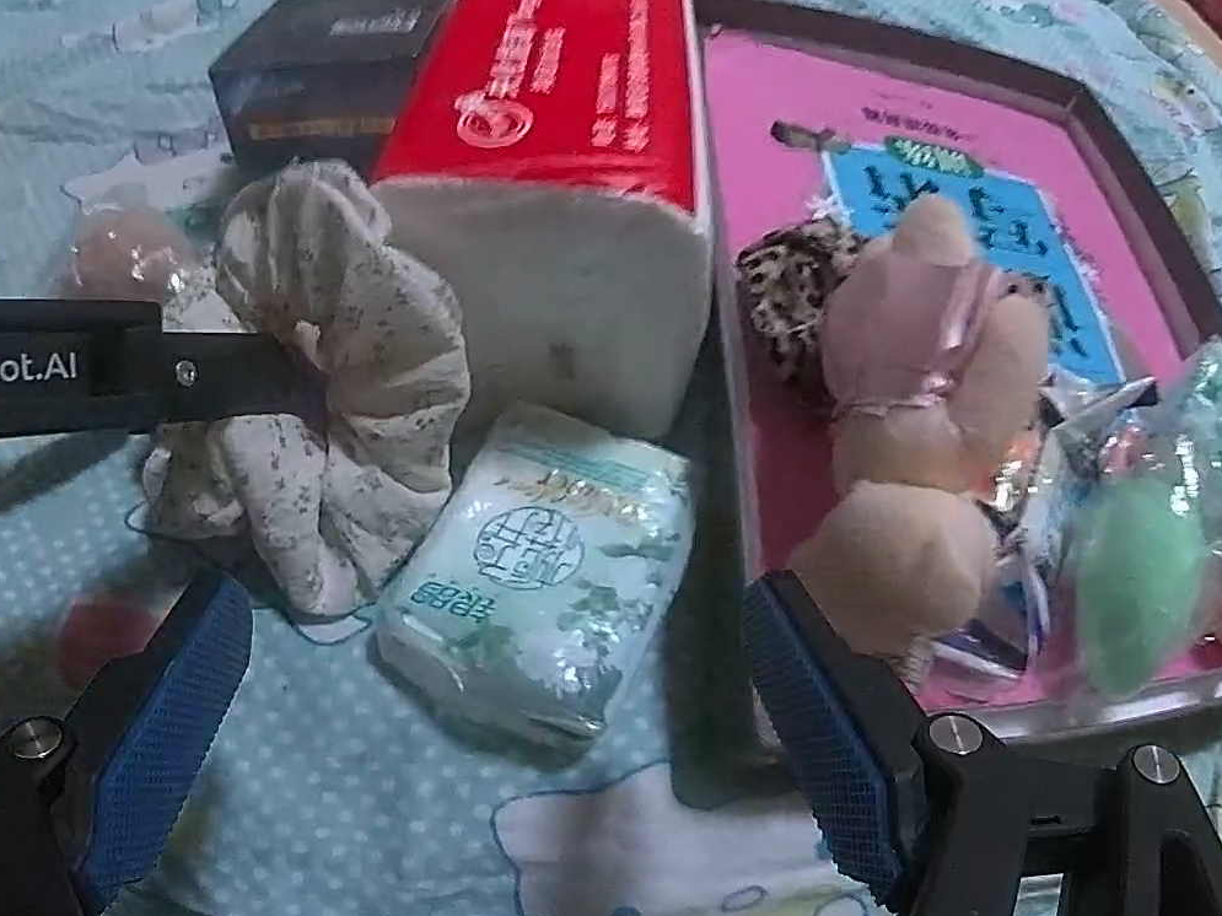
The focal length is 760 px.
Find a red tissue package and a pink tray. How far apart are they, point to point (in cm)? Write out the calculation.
Red tissue package: at (568, 79), depth ≈ 17.1 cm
Pink tray: at (776, 398), depth ≈ 20.5 cm
Gap in the image plane ≈ 9.9 cm
Depth gap = 20.5 - 17.1 = 3.4 cm
Straight-line distance = √(gap in the image plane² + depth gap²) = √(9.9² + 3.4²) = 10.5 cm
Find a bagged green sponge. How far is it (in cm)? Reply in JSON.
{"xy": [1132, 570], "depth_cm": 13.9}
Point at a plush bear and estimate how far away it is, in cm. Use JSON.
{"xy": [924, 349], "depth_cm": 14.0}
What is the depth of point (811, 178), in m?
0.269
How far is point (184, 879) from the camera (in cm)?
14.8
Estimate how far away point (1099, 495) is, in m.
0.158
